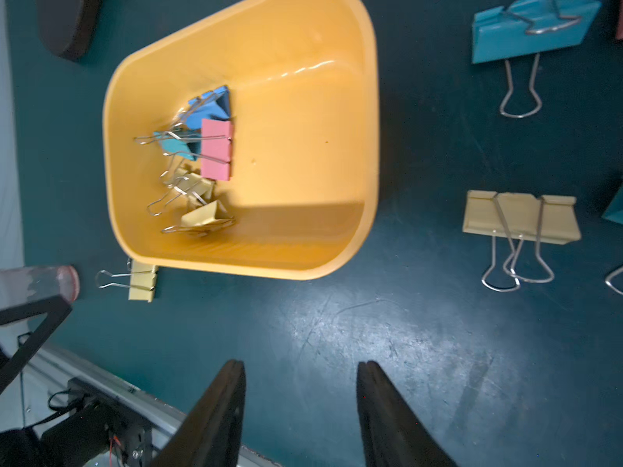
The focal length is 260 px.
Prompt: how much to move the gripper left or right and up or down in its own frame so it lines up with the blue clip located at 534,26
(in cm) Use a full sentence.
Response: The sideways and vertical offset from the gripper's axis to the blue clip located at 534,26 is 13.3 centimetres right and 11.7 centimetres up.

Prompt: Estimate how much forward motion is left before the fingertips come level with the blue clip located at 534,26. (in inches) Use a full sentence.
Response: The approach-axis offset between the TCP and the blue clip located at 534,26 is 4.5 inches.

